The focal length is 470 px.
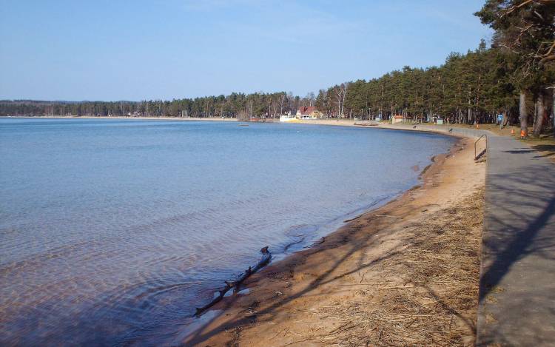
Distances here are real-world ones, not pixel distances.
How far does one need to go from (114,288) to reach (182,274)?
1285mm

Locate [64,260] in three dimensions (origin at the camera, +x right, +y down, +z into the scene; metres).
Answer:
(-4.64, 1.88, 10.30)

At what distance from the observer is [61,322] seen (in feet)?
23.3

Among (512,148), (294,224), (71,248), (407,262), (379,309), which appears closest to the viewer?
(379,309)

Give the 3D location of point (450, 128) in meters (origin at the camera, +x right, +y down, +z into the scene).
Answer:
(25.32, -6.61, 69.50)

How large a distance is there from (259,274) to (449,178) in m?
13.8

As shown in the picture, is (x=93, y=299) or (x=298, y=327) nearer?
(x=298, y=327)

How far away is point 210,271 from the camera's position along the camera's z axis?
30.7 feet

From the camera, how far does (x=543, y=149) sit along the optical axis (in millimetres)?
22844

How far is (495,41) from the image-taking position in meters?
23.8

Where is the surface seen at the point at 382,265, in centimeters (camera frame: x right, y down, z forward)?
(180, 157, 810)

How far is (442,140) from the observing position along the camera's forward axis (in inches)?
2213

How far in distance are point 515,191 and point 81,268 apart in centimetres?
964

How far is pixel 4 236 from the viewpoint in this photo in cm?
1237

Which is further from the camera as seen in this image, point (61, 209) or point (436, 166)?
point (436, 166)

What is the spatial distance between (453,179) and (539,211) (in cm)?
1150

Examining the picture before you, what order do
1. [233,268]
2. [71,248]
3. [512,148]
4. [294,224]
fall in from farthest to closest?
[512,148] > [294,224] > [71,248] > [233,268]

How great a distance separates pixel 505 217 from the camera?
8.17 meters

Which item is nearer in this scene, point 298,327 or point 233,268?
point 298,327

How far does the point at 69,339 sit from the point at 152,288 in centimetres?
203

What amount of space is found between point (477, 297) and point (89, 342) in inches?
200

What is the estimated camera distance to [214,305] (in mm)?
7492

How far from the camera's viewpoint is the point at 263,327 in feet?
20.2
